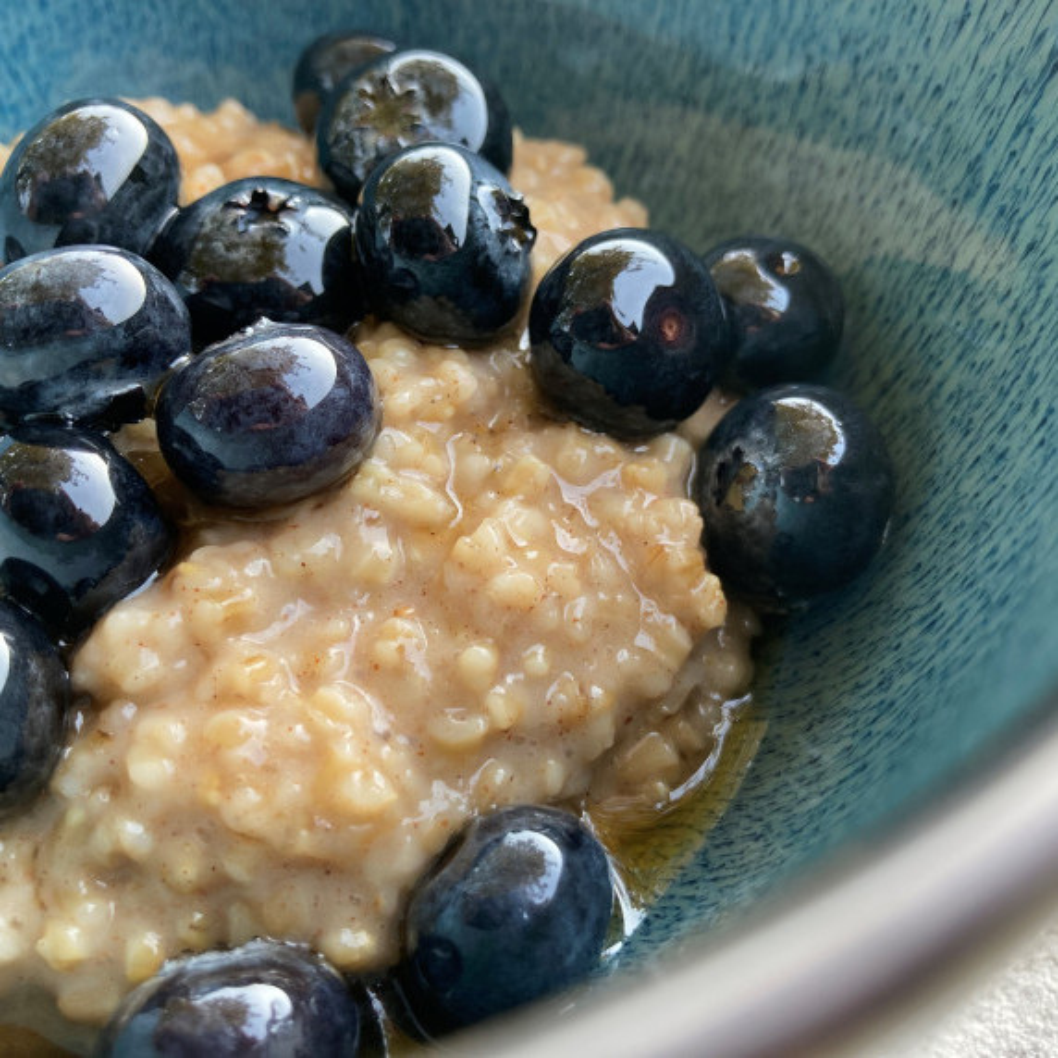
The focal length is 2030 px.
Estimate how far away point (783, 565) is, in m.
0.153
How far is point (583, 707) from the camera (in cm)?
14.7
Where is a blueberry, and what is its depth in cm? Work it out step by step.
Position in the image: (237, 1008)
Opposite edges: (111, 1018), (352, 999)
Size in the image = sqrt((352 - 111)^2 + (1018 - 999)^2) = 242 px
Physical size ≈ 1.6 cm
Distance from the camera = focal length * physical size / size in the image = 2030 * 1.6 / 242 = 13.4 cm
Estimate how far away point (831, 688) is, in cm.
15.5
